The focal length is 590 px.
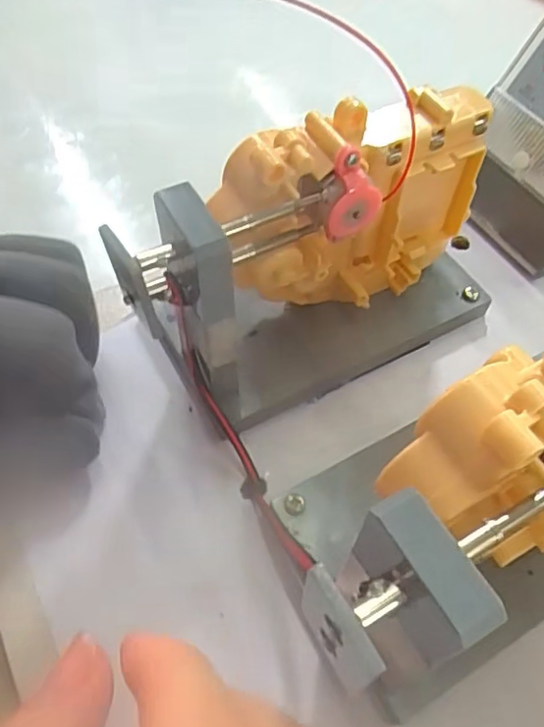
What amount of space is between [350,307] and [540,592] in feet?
0.378

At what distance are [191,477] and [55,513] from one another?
0.147ft

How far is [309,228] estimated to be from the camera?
178 mm

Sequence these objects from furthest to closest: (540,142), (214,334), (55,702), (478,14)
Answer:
1. (478,14)
2. (540,142)
3. (214,334)
4. (55,702)

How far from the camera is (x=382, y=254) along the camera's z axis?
0.214 metres

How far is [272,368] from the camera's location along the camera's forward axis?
21.6 cm

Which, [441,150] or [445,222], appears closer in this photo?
[441,150]

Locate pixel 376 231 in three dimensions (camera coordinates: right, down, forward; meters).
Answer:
(0.036, -0.045, 0.203)

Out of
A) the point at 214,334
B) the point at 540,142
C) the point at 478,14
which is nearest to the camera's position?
the point at 214,334

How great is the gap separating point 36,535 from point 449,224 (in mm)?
179

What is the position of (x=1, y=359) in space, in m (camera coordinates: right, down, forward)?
(-0.083, -0.001, 0.182)

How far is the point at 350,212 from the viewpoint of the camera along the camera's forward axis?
0.172m

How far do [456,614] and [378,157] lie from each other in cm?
13.0

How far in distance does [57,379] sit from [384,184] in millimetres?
120

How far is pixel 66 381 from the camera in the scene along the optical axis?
18.8cm

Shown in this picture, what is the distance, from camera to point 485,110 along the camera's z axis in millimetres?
186

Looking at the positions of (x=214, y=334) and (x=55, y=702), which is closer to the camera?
(x=55, y=702)

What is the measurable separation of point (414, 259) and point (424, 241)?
0.011 m

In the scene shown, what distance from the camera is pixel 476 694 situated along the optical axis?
16.5cm

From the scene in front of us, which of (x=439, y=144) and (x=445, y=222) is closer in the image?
(x=439, y=144)

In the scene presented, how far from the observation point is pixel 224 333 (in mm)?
173

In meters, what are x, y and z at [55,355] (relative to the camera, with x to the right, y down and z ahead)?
(-0.067, -0.003, 0.185)

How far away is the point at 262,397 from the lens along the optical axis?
207mm
